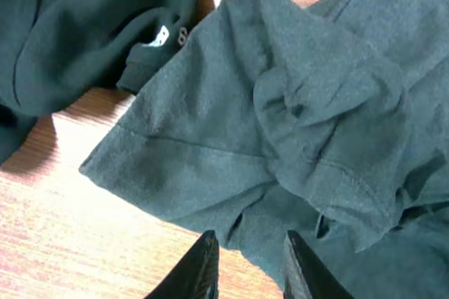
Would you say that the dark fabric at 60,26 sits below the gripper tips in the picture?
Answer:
No.
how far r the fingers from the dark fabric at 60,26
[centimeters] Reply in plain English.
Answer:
Straight-line range from the fingertips to the dark fabric at 60,26: 14.7 cm.
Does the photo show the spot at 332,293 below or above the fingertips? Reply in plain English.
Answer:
The spot at 332,293 appears below the fingertips in the photo.
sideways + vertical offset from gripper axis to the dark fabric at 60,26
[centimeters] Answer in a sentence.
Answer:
The in-plane displacement from the gripper axis to the dark fabric at 60,26 amounts to 9.9 cm left and 5.9 cm up.
